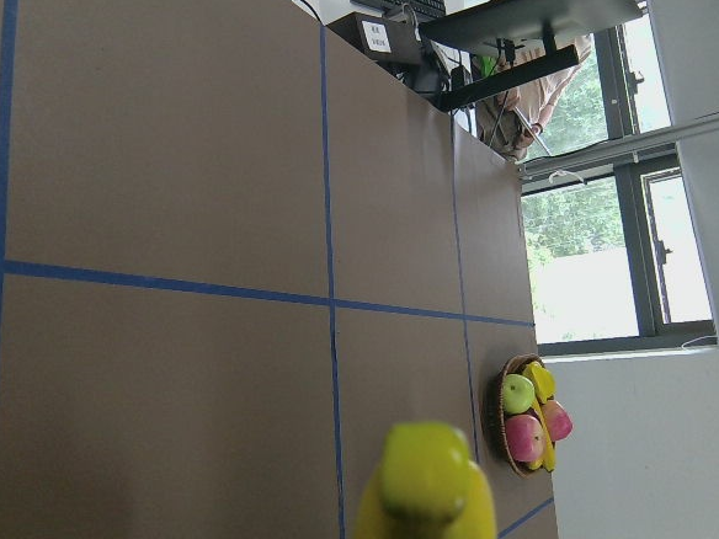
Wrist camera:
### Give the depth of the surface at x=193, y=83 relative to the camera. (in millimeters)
595 mm

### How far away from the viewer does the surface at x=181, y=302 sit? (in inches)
21.4 in

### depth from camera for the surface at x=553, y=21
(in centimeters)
105.9 cm

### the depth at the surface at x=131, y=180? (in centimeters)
51.8 cm

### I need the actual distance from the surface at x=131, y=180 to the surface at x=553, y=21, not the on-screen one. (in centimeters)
87.3 cm

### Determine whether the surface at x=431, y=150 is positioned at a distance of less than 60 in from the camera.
Yes

